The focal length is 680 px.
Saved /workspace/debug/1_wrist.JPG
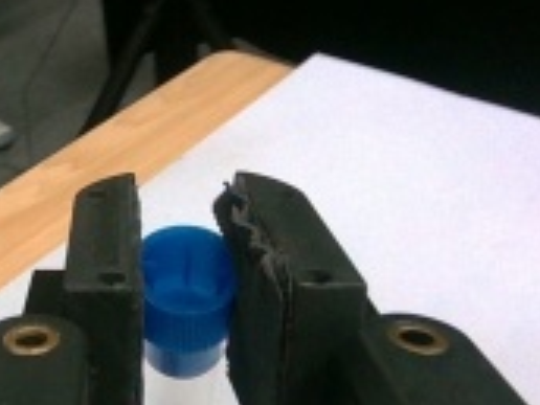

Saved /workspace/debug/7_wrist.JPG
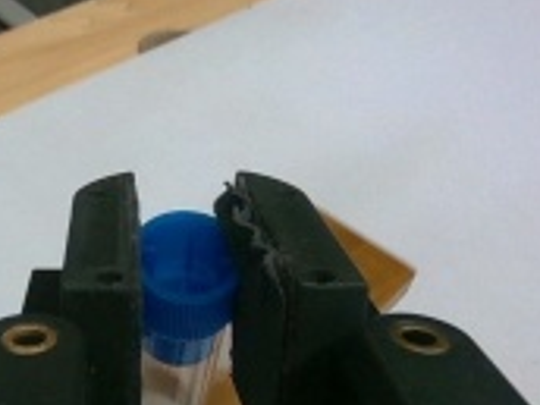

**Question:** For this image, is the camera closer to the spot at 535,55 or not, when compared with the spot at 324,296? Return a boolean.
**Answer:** false

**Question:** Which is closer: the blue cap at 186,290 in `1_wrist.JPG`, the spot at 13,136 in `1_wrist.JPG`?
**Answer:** The blue cap at 186,290 in `1_wrist.JPG`, by the look of it.

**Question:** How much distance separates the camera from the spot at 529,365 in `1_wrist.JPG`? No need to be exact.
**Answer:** That's 37 cm.

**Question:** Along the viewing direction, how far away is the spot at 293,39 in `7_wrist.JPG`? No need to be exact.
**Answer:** Depth: 42 cm.

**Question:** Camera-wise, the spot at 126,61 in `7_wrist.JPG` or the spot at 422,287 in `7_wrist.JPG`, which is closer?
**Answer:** The spot at 422,287 in `7_wrist.JPG` is closer to the camera.

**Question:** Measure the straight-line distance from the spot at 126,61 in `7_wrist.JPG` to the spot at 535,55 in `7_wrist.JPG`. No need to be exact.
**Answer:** approx 25 cm

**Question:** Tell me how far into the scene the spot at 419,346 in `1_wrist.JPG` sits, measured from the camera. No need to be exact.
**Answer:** Close to 8 cm.

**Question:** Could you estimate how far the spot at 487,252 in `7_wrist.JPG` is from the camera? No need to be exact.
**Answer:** It's 31 cm away.

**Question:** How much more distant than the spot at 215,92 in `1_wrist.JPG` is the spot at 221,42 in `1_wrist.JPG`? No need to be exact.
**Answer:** The spot at 221,42 in `1_wrist.JPG` is 81 cm farther back.

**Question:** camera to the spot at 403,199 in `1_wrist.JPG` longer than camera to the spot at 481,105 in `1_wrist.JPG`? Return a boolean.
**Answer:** false

